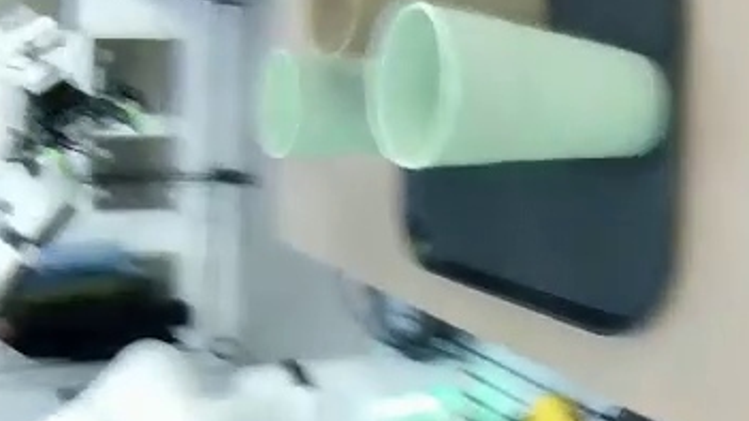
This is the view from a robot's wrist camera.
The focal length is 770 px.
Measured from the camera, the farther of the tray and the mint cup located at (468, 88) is the tray.
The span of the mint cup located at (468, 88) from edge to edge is 7.4 centimetres.
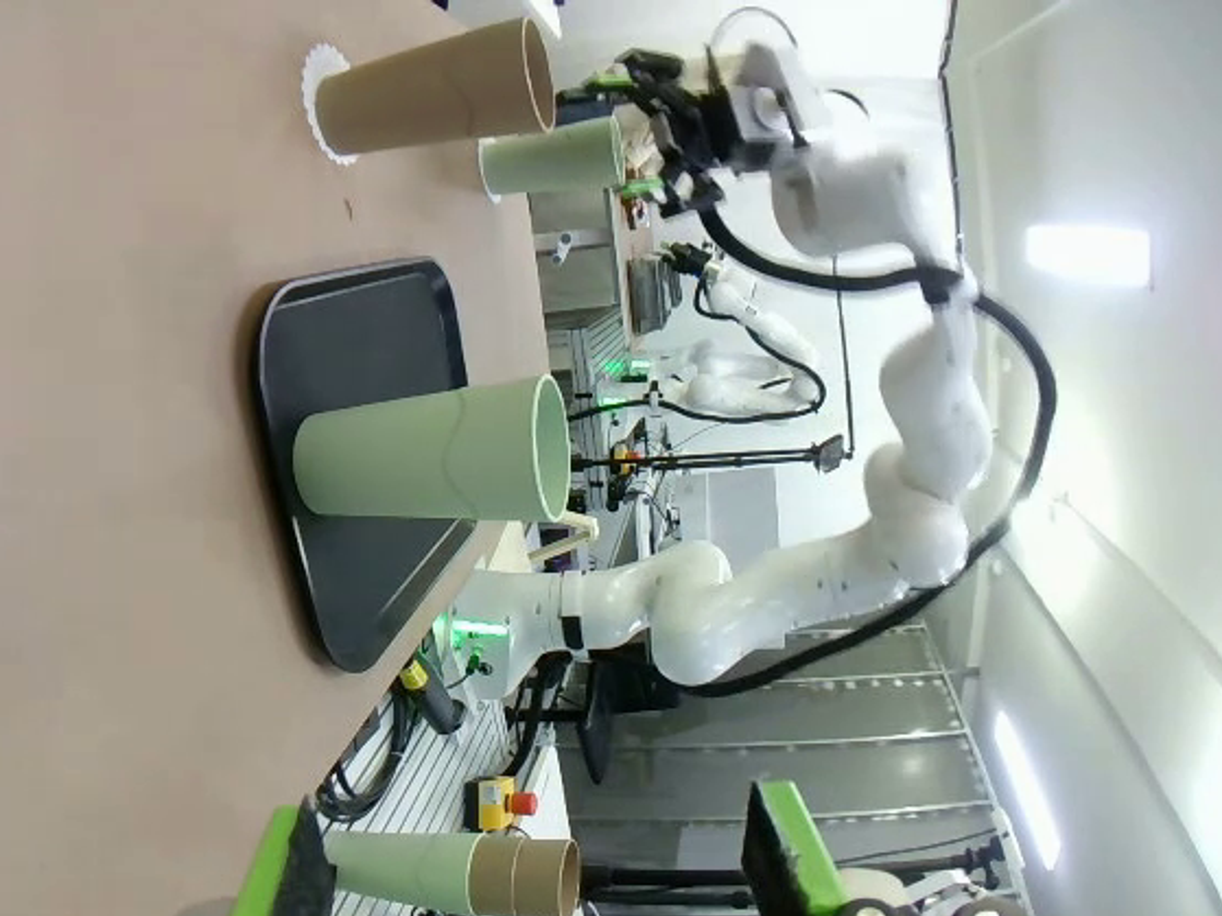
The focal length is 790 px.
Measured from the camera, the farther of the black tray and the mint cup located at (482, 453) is the black tray.
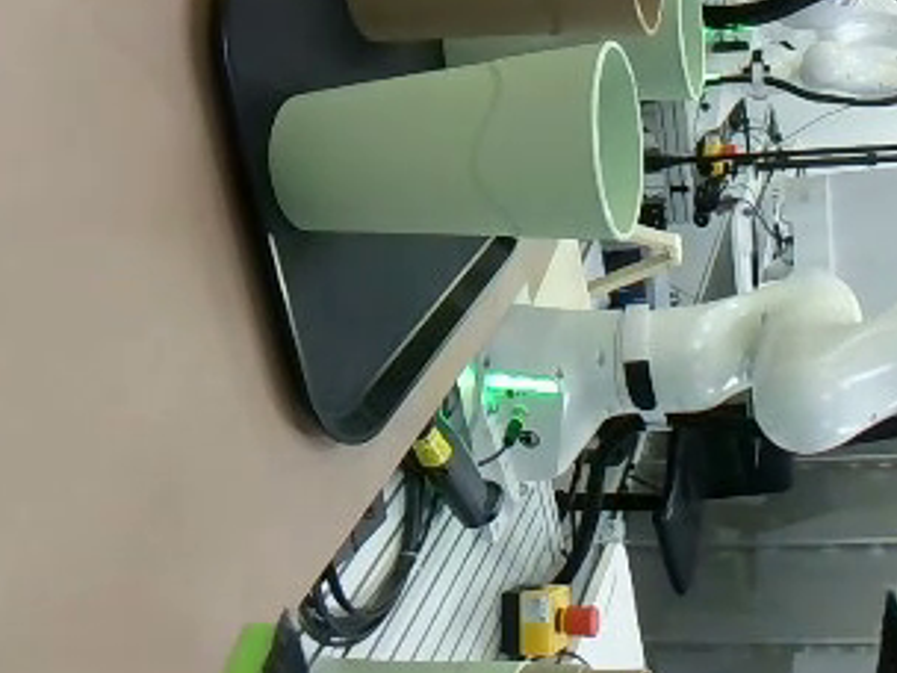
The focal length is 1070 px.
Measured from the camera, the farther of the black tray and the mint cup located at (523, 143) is the black tray.
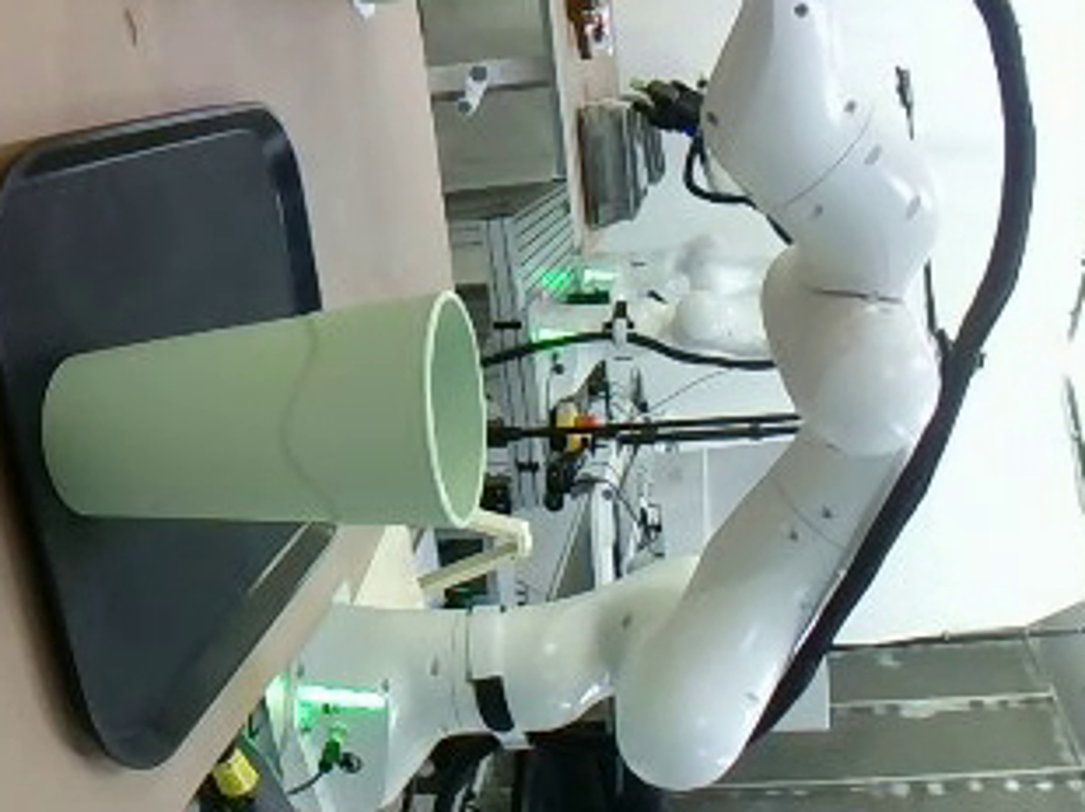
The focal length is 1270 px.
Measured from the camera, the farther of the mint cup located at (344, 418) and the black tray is the black tray.
